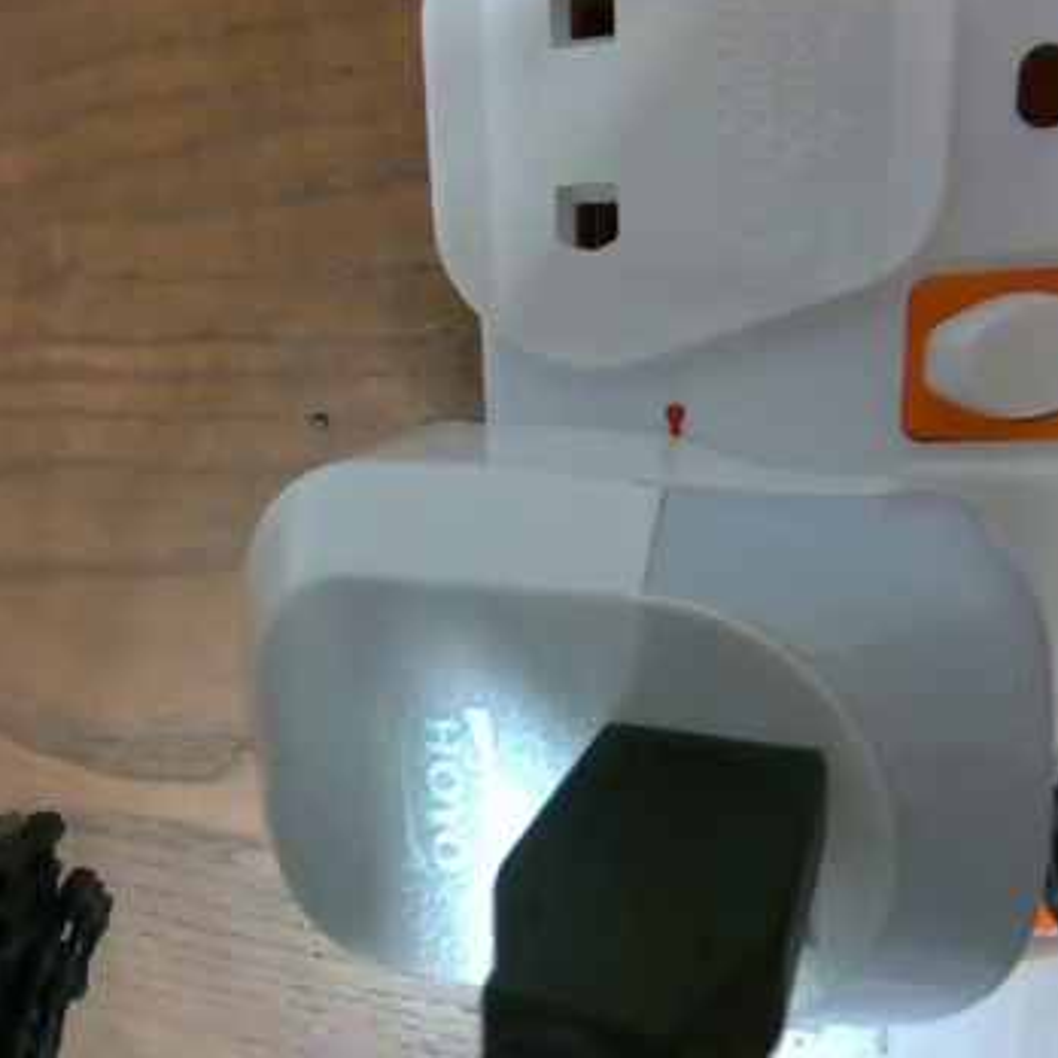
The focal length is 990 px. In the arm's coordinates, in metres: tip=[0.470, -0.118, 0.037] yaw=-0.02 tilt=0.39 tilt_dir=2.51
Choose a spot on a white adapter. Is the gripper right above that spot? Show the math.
White adapter: at (810, 174)
Going straight down, the gripper lands at: (511, 868)
Gap right in the picture: about 0.023 m
Gap up in the picture: about 0.064 m
Picture right, in the arm's axes = (cos(yaw), sin(yaw)) = (cos(-0.02), sin(-0.02)) = (1.000, -0.020)
Picture up, in the arm's axes = (-sin(yaw), cos(yaw)) = (0.020, 1.000)
Move = gap right * picture right + gap up * picture up = 0.023 * (1.000, -0.020) + 0.064 * (0.020, 1.000) = (0.024, 0.064) m
Goal = tip + move = (0.470, -0.118) + (0.024, 0.064) = (0.494, -0.054) m
Length of the move = sqrt(0.024^2 + 0.064^2) = 0.068 m
Lined up (within 0.02 m)? 0.068 >= 0.02, so no
